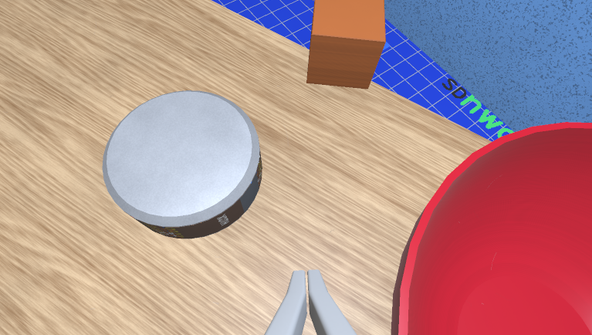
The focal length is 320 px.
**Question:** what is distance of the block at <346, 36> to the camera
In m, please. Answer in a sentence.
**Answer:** The camera sees the block at <346, 36> at a depth of 0.202 meters.

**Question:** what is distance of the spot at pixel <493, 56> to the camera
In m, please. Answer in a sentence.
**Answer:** The camera sees the spot at pixel <493, 56> at a depth of 0.541 meters.

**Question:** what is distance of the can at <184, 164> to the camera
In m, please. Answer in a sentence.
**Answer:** The camera sees the can at <184, 164> at a depth of 0.173 meters.

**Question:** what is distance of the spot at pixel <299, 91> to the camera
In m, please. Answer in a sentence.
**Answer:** The camera sees the spot at pixel <299, 91> at a depth of 0.241 meters.

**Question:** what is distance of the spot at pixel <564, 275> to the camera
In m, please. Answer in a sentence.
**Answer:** The camera sees the spot at pixel <564, 275> at a depth of 0.184 meters.

